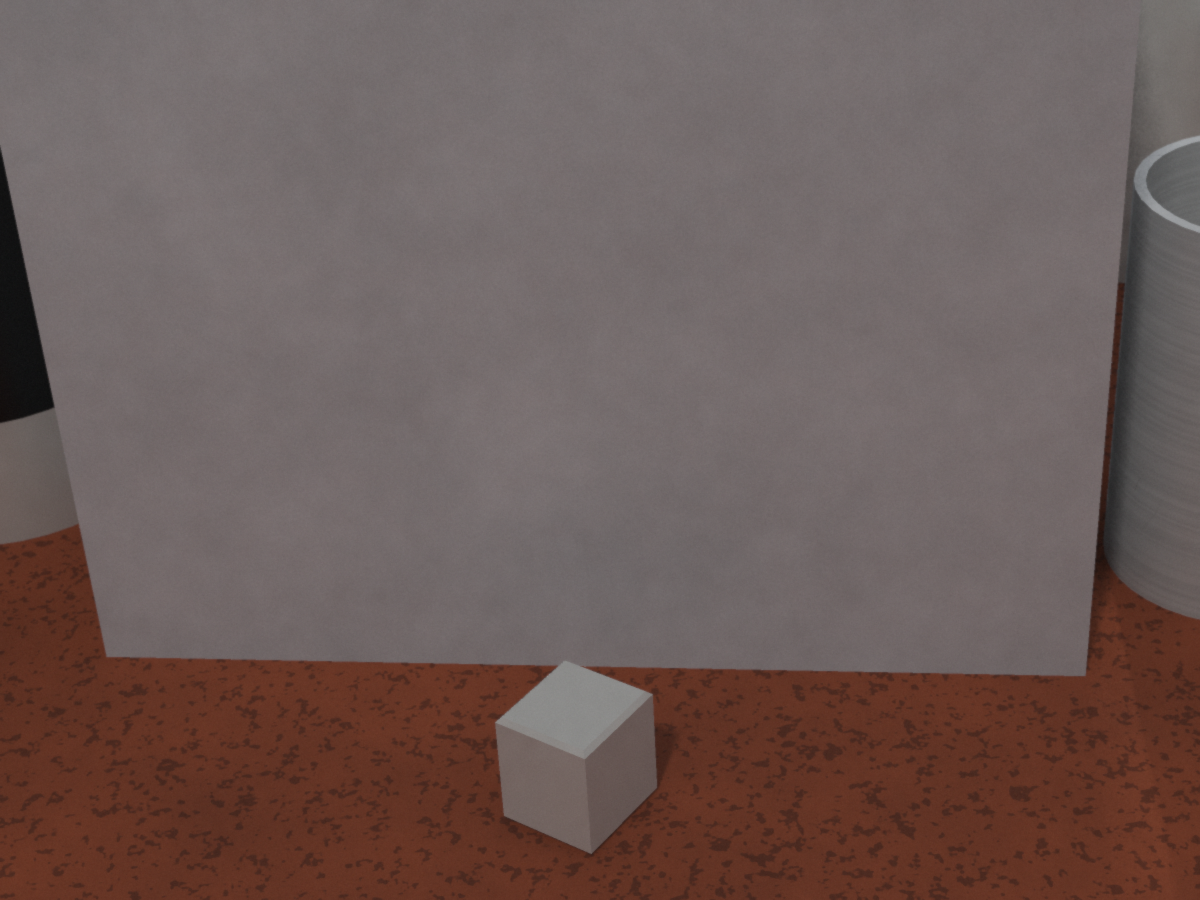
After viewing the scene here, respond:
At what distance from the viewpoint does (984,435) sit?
0.532 meters

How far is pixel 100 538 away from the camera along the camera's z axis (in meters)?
0.575

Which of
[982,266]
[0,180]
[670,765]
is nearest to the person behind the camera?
[982,266]

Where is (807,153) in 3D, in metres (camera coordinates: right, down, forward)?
(0.047, -0.067, 0.498)

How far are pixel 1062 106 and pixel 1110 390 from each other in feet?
0.716

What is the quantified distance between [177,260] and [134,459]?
0.060m

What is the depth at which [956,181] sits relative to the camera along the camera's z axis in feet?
1.634

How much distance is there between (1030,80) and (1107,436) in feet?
0.676

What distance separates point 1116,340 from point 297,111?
12.60 inches

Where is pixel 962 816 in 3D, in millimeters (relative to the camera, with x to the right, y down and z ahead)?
(86, 87, 523)

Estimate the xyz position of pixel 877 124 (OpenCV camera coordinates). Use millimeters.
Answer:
(62, -73, 493)

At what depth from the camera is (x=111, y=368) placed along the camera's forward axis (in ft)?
1.793

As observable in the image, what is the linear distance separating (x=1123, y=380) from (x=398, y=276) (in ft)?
0.640

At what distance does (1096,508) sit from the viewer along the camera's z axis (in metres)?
0.540

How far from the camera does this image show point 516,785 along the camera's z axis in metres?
0.521

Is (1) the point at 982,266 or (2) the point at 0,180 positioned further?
(2) the point at 0,180

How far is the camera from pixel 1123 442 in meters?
0.585

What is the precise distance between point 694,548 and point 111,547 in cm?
15.3

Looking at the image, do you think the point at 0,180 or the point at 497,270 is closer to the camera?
the point at 497,270

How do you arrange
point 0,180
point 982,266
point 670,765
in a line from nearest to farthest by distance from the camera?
point 982,266 < point 670,765 < point 0,180

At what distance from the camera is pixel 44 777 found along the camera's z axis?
1.814 ft

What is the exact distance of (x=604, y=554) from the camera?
0.562 meters

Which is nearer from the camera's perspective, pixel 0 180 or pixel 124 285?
pixel 124 285
